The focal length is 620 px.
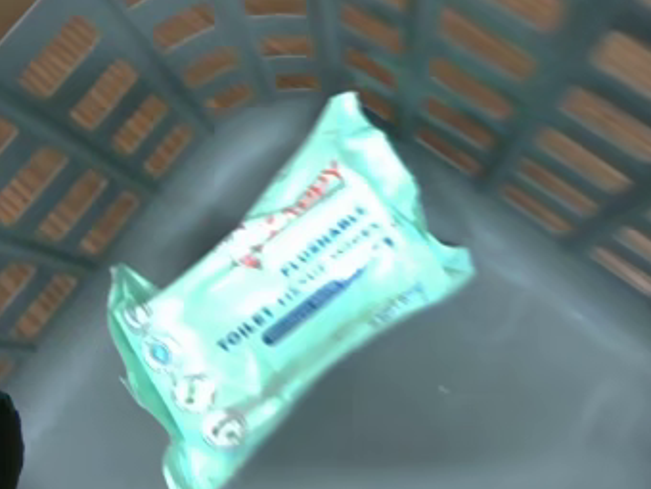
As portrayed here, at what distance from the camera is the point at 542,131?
164 millimetres

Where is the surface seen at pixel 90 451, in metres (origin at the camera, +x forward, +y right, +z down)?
(0.232, -0.085, 0.075)

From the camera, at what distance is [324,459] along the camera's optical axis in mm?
223

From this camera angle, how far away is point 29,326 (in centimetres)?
22.6

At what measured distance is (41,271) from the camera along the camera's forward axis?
0.21m

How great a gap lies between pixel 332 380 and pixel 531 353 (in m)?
0.07

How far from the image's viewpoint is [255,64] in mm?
213

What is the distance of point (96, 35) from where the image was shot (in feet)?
0.55

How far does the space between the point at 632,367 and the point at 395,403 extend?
8.4cm

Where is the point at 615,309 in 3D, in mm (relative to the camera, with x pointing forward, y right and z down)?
(218, 102, 23)

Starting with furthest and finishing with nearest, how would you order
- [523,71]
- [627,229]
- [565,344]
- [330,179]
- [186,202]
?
[186,202] > [565,344] > [330,179] > [627,229] > [523,71]

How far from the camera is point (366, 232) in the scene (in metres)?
0.20

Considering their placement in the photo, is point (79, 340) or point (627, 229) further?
point (79, 340)

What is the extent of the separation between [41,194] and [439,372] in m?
0.14

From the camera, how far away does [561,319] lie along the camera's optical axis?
222 millimetres

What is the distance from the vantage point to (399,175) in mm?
211

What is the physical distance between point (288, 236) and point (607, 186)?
9.4 centimetres

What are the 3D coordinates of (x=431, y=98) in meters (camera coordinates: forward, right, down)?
(0.192, 0.033, -0.046)

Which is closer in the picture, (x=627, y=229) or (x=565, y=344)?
(x=627, y=229)

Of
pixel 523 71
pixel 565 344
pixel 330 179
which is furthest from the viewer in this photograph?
pixel 565 344

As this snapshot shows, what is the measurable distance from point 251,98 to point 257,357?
98mm

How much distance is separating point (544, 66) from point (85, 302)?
18.4 centimetres

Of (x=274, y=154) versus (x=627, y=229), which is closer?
(x=627, y=229)
